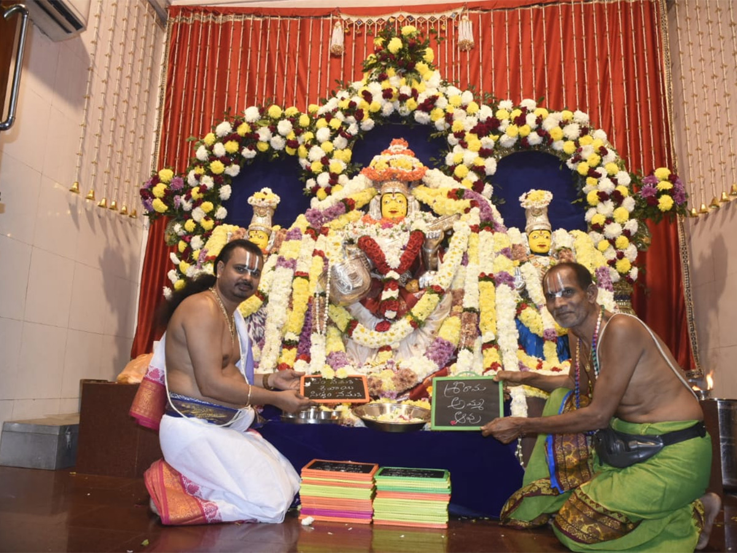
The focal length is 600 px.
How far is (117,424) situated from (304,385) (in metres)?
2.16

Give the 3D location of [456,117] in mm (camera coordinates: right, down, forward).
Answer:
(982, -1781, 6684)

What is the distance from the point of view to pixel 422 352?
5.47m

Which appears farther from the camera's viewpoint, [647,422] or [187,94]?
[187,94]

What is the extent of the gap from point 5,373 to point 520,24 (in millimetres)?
7028

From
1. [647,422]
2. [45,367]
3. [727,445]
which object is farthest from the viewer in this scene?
[45,367]

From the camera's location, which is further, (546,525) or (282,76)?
(282,76)

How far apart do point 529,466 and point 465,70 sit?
554cm

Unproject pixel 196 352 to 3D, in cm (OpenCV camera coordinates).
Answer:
(-95, 42, 330)

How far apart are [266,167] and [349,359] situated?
115 inches

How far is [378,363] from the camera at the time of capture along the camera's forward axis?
17.8 ft

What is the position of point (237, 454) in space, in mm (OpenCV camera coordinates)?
(-745, 1010, 3383)

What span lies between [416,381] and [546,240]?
86.2 inches

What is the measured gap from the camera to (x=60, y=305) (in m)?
6.04

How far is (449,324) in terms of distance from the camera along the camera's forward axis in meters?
5.43

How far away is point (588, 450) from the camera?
3393 mm

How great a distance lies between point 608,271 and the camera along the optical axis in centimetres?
595

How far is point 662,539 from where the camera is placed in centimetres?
295

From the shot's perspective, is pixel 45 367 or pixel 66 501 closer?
pixel 66 501

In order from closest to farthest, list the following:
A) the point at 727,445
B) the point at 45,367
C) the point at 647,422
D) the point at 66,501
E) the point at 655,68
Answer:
the point at 647,422 → the point at 66,501 → the point at 727,445 → the point at 45,367 → the point at 655,68

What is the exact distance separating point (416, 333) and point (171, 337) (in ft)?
8.90

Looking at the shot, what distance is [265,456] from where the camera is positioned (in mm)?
3490

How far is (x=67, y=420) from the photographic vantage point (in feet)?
17.9
